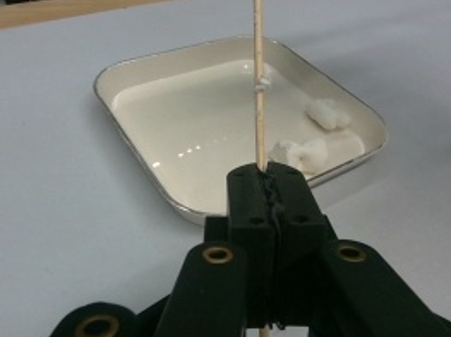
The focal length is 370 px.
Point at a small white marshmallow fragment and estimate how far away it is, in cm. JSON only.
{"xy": [323, 110], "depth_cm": 25.0}
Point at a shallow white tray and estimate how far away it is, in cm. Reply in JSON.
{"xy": [177, 93], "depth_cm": 26.8}
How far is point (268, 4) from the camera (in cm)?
39.1
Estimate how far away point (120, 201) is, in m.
0.201
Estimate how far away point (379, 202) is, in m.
0.215
